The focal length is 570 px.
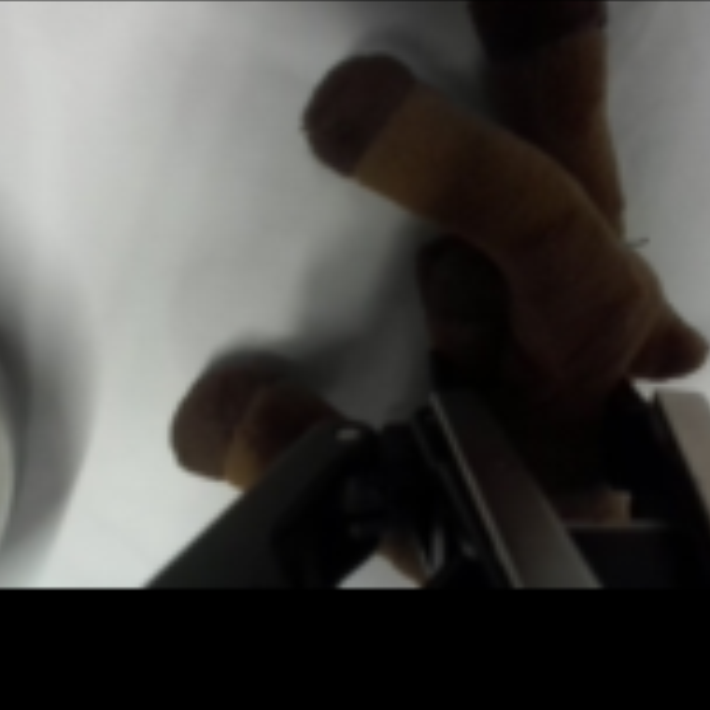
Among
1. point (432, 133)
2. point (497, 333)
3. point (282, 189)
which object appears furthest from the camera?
point (282, 189)

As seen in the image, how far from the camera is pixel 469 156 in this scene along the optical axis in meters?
0.110

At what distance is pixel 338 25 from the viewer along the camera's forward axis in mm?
140

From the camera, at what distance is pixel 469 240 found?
12.1 cm

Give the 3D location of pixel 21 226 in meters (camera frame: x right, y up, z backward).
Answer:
(-0.088, 0.034, -0.156)

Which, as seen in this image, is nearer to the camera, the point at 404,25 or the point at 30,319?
the point at 404,25

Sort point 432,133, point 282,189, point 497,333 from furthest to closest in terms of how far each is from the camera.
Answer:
point 282,189, point 497,333, point 432,133

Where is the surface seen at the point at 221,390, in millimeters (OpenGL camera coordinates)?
(-34, -9, -150)

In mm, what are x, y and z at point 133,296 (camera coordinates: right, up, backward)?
(-61, 17, -163)

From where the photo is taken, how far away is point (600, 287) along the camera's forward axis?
4.48 inches

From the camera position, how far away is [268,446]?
13.9 cm

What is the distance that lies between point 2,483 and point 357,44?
14.2cm

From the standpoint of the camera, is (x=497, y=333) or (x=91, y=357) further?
(x=91, y=357)

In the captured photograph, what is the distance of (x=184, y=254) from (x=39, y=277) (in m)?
0.039

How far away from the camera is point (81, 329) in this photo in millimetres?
166

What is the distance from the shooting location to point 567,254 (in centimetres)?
11.3

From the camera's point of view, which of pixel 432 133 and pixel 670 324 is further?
pixel 670 324

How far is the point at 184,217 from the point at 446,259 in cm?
7.3

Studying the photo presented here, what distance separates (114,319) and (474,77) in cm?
12.0

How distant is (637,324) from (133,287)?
0.429ft

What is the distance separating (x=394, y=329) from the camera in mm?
167

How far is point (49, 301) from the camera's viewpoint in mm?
163

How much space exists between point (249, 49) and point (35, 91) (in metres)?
0.055
